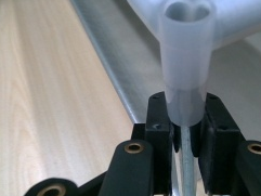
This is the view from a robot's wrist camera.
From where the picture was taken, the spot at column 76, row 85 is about 32 cm away.
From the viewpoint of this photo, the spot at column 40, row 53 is 37 cm away.
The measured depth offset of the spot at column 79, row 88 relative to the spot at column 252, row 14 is 26 cm.
